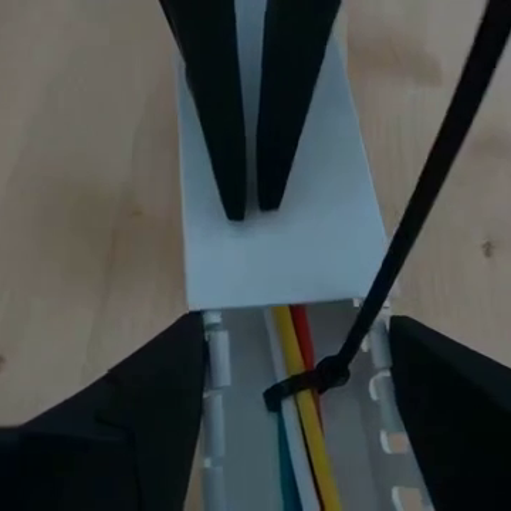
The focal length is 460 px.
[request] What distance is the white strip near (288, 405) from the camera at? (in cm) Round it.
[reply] 12 centimeters
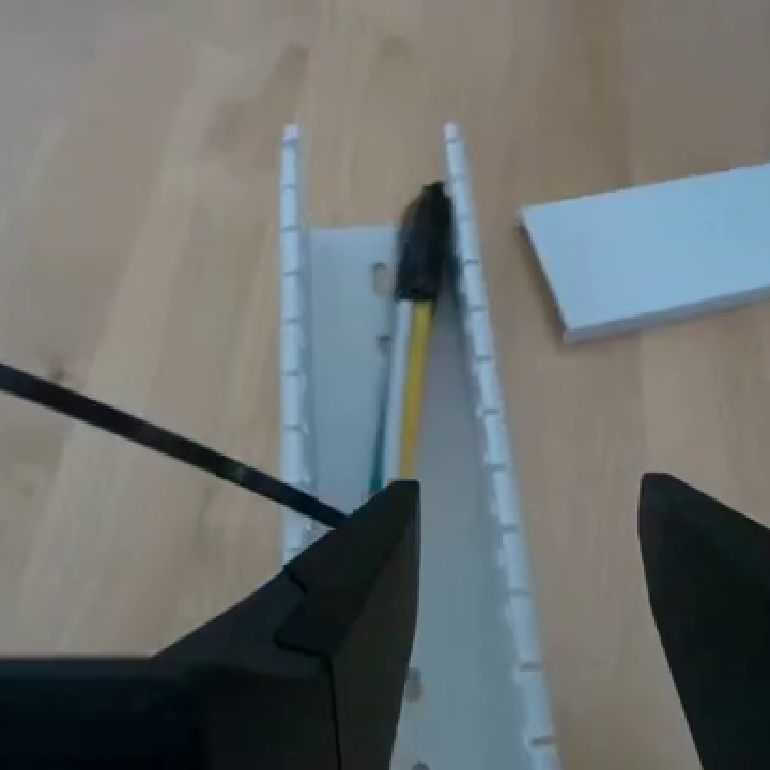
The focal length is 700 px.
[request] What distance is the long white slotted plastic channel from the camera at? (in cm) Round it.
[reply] 17 centimeters
